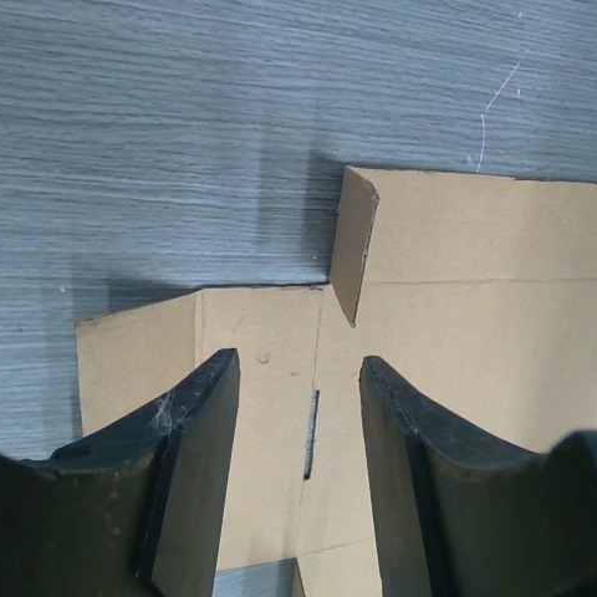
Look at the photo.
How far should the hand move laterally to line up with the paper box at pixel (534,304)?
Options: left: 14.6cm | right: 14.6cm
right: 14.6cm
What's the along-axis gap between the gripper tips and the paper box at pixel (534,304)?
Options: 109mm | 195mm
109mm
